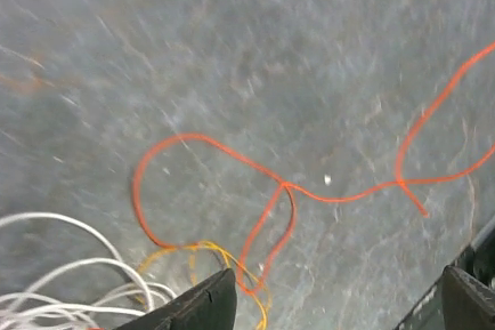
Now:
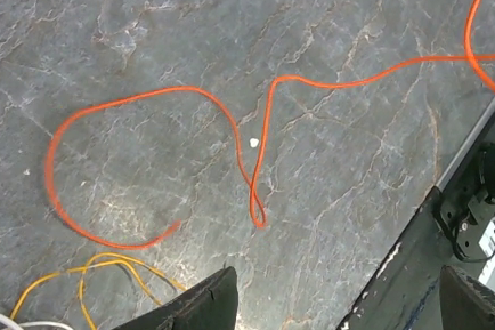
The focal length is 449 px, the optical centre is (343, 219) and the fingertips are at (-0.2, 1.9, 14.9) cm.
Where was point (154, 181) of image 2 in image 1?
[250, 195]
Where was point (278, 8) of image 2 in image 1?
[358, 81]
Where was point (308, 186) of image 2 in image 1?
[365, 223]
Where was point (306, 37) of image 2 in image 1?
[376, 105]
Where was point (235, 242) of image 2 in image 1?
[303, 256]
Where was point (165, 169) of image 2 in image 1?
[260, 187]
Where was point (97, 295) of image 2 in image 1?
[198, 272]
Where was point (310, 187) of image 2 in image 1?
[366, 224]
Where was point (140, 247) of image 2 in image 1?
[233, 243]
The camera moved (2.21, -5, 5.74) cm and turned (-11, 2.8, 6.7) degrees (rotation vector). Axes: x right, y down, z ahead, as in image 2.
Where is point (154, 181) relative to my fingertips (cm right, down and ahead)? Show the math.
Match in image 1: (250, 195)
Lens distortion: small
With the camera's turn undone = (250, 195) rotated by (11, -2.8, -6.7) degrees = (217, 119)
Parallax in x = 217 − 154 = 63 px
Pixels from centre = 217 − 343 = -126 px
Depth = (focal length × move right − pixels from centre × move ahead) ÷ parallax = (449 × 2.21 − (-126) × 5.74) ÷ 63 = (992.29 − (-723.24)) ÷ 63 = 1715.53 ÷ 63 = 27.2 cm
Right of the camera = (x − centre x) × depth ÷ focal length = (154 − 343) × 27.2 ÷ 449 = -11.4 cm
Down from the camera = (y − centre y) × depth ÷ focal length = (181 − 219) × 27.2 ÷ 449 = -2.3 cm
From the fingertips = (right, down, depth) − fingertips = (-11.4, -2.3, 27.2) − (-0.2, 1.9, 14.9) = (-11.2, -4.2, 12.3) cm
Between the fingers? no
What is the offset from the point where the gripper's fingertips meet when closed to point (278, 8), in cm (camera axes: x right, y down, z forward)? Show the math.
Match in image 1: (358, 81)
Lens distortion: small
With the camera's turn undone = (358, 81) rotated by (11, -2.8, -6.7) degrees = (313, -20)
Parallax in x = 313 − 278 = 35 px
Pixels from centre = 313 − 343 = -30 px
Depth = (focal length × move right − pixels from centre × move ahead) ÷ parallax = (449 × 2.21 − (-30) × 5.74) ÷ 35 = (992.29 − (-172.2)) ÷ 35 = 1164.49 ÷ 35 = 33.3 cm
Right of the camera = (x − centre x) × depth ÷ focal length = (278 − 343) × 33.3 ÷ 449 = -4.8 cm
Down from the camera = (y − centre y) × depth ÷ focal length = (8 − 219) × 33.3 ÷ 449 = -15.6 cm
From the fingertips = (right, down, depth) − fingertips = (-4.8, -15.6, 33.3) − (-0.2, 1.9, 14.9) = (-4.6, -17.5, 18.4) cm
Between the fingers? no
